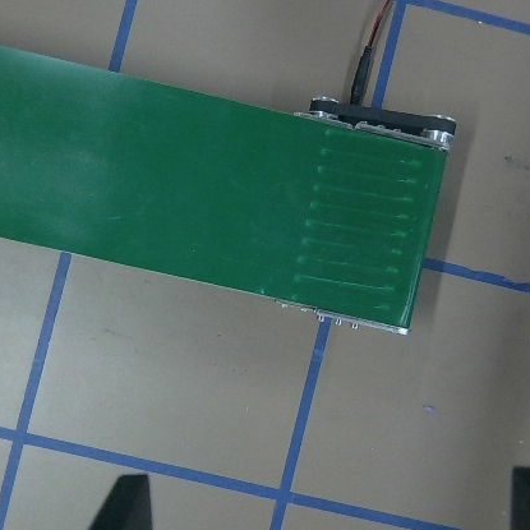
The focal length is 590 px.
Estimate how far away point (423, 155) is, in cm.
47.4
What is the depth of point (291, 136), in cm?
47.1
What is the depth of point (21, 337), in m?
0.531
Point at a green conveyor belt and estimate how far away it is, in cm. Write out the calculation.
Position in the image: (0, 142)
Opposite edges: (119, 263), (160, 85)
Apparent size = √((160 - 119)² + (263 - 85)²) = 183 px
Physical size ≈ 14.5 cm
Distance = focal length · physical size / apparent size = 590 · 14.5 / 183 = 46.7 cm
